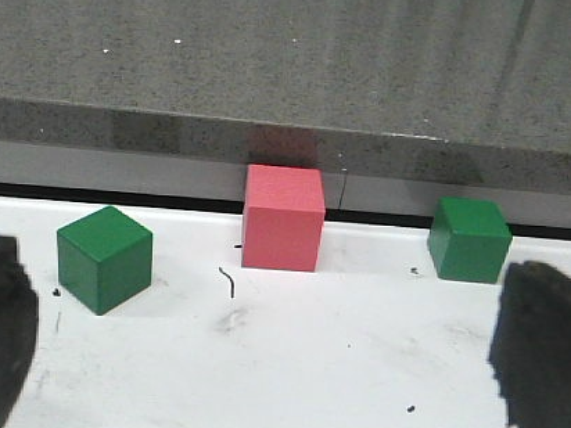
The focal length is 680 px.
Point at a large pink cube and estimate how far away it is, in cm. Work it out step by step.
Location: (284, 209)
Edge pixels: (279, 268), (287, 168)
Size in pixels = √((287 − 279)² + (268 − 168)²) = 100 px
Physical size ≈ 8.0 cm
Depth = focal length × physical size / size in pixels = 680 × 8.0 / 100 = 54.4 cm
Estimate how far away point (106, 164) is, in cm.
57.6
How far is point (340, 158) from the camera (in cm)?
57.5
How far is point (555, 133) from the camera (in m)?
0.60
